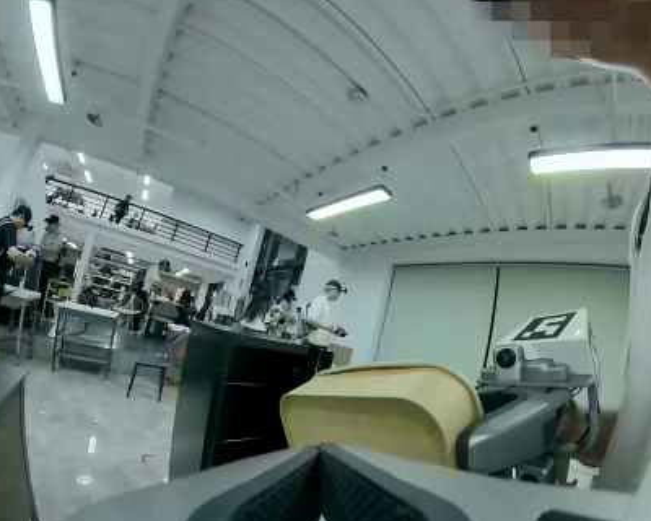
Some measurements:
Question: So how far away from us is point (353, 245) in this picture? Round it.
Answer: Close to 191 in.

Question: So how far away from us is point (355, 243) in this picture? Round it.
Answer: Close to 186 in.

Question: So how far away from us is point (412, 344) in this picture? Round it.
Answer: Close to 142 in.

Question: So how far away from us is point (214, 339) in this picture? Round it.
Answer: Close to 25 in.

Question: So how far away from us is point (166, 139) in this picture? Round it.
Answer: Close to 102 in.

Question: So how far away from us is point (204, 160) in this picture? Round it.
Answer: Close to 117 in.

